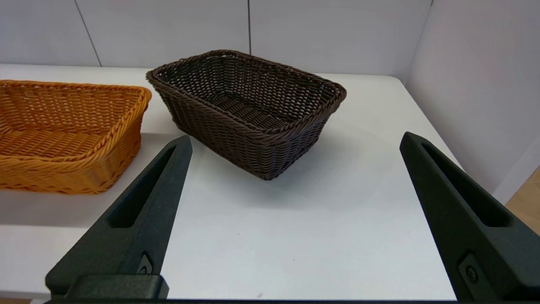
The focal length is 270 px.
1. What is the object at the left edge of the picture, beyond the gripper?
It is an orange-tan woven basket.
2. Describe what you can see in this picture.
A dark brown woven basket and an orange-tan one sit on a white surface in front of pale wall panels, with two dark gripper fingers in the foreground.
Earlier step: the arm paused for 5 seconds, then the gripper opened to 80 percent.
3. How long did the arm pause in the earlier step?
The arm paused for 5 seconds.
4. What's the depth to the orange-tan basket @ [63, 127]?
18.2 inches
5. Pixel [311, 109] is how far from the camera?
18.0 inches
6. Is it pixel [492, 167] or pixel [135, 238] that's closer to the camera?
Pixel [135, 238]
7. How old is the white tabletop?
I can't tell the age of the tabletop from a photo.
